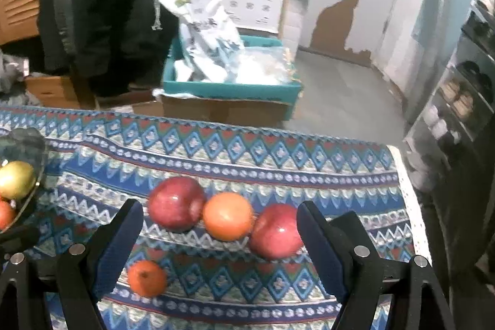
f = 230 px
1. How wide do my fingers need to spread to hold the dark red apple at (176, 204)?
6.5cm
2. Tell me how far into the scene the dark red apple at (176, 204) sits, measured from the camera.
24.9cm
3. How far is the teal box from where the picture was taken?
55.0cm
